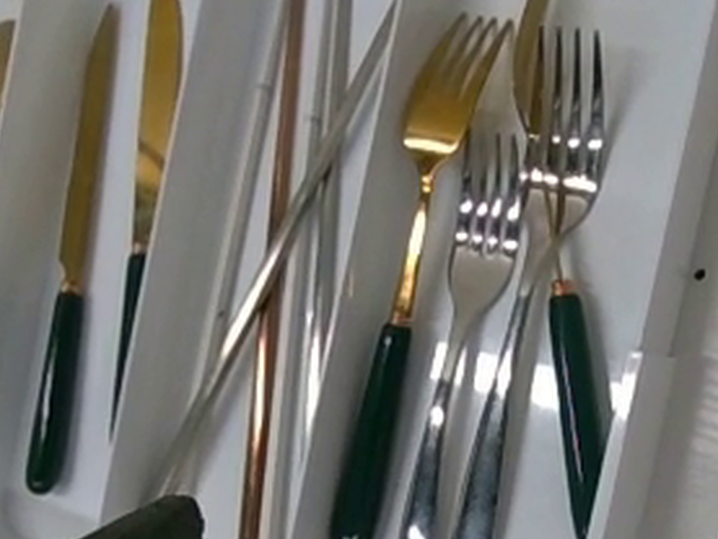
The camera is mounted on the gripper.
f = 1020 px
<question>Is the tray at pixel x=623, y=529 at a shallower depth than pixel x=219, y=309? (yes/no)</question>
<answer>yes</answer>
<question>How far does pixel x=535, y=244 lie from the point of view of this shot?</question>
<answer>Pixel x=535, y=244 has a depth from the camera of 329 mm.</answer>
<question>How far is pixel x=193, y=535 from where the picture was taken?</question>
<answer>Looking through the camera, pixel x=193, y=535 is about 150 mm away.</answer>
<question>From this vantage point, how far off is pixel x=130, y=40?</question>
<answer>Seen from the camera, pixel x=130, y=40 lies at a depth of 433 mm.</answer>
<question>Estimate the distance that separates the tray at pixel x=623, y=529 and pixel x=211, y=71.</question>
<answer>The distance separating the tray at pixel x=623, y=529 and pixel x=211, y=71 is roughly 220 mm.</answer>
